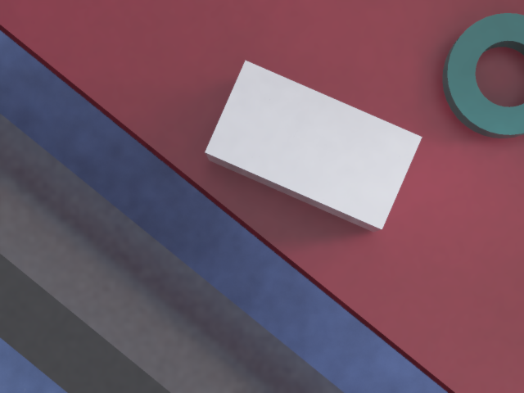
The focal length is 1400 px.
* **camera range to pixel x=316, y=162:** 25 inches
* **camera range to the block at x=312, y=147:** 25 inches
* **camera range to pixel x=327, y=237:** 27 inches
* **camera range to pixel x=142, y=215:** 55 inches
